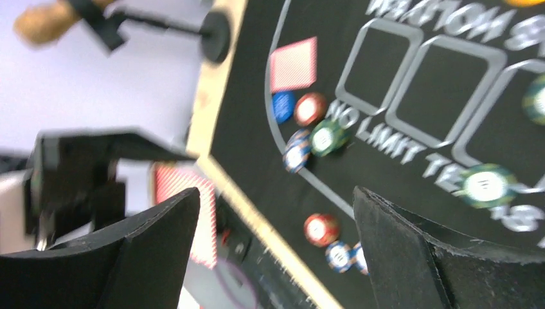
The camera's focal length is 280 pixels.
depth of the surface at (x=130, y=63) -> 60.5 centimetres.
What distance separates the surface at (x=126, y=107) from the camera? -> 65.0 centimetres.
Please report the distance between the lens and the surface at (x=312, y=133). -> 37.9 centimetres.
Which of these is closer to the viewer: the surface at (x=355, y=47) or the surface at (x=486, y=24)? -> The surface at (x=486, y=24).
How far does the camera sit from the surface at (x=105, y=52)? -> 56.5 centimetres.
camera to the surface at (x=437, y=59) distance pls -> 27.6 centimetres.
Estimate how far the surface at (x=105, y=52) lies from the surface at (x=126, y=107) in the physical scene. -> 13.0 centimetres.
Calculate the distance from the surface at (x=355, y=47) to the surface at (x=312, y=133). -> 12.0 centimetres.
